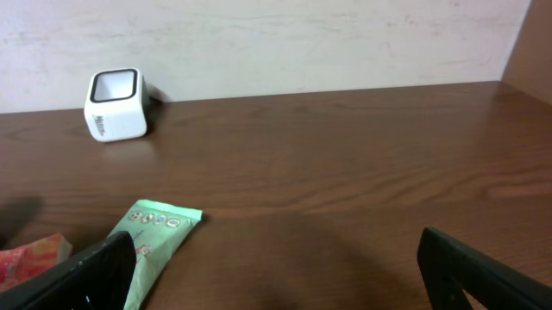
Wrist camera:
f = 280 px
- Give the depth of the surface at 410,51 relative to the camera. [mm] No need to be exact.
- Approx. 574 millimeters.
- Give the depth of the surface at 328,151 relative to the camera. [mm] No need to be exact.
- Approx. 411 millimeters.
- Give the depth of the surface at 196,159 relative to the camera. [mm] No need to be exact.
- Approx. 412 millimeters.
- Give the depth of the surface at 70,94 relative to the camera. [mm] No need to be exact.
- Approx. 578 millimeters.
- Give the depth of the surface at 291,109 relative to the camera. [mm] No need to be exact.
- Approx. 532 millimeters.
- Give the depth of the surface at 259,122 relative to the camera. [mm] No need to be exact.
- Approx. 498 millimeters.
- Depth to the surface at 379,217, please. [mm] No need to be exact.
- Approx. 304 millimeters.
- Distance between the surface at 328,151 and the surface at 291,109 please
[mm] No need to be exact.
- Approx. 153 millimeters.
